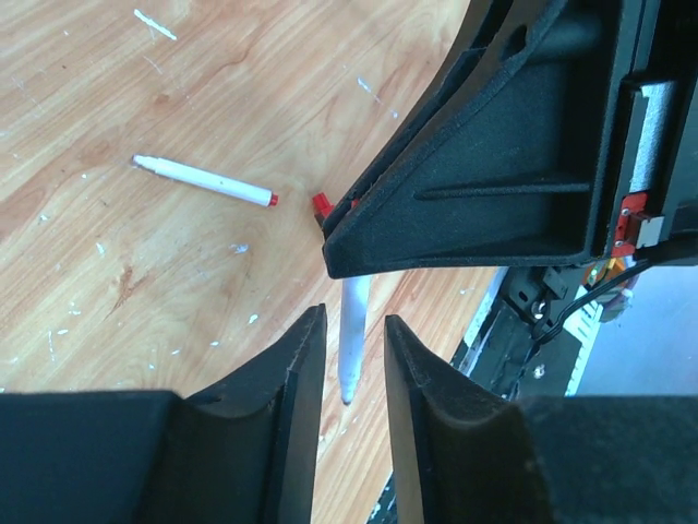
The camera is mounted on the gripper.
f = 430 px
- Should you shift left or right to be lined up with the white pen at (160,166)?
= left
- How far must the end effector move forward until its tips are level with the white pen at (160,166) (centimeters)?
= 11.2
